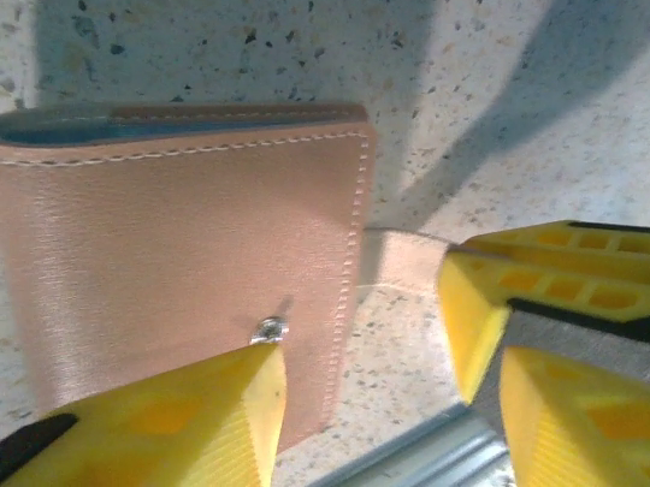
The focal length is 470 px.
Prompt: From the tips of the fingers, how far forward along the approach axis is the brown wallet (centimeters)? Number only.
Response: 1.4

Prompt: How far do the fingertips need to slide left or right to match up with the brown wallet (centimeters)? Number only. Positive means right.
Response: -4.7

